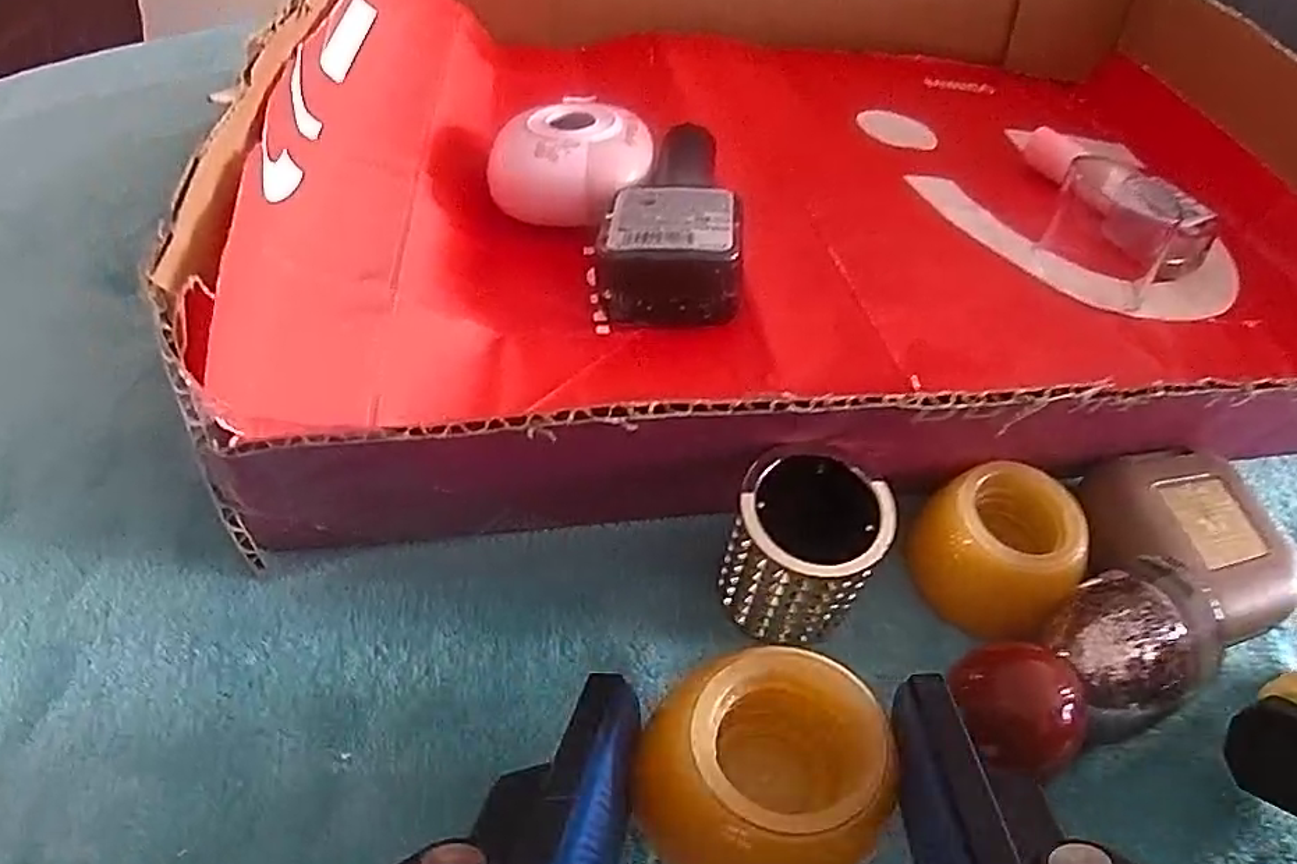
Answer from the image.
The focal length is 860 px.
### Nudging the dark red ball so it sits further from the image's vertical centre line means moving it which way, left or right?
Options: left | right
right

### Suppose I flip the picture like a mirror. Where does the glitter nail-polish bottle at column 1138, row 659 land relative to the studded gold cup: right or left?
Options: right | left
left

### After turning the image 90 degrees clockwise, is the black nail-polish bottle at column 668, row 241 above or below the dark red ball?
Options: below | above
above

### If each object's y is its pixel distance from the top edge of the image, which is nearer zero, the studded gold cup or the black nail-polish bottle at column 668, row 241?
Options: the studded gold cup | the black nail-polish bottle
the black nail-polish bottle

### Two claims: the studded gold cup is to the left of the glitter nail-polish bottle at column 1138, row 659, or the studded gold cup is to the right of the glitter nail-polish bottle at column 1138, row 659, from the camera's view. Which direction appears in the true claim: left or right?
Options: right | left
left

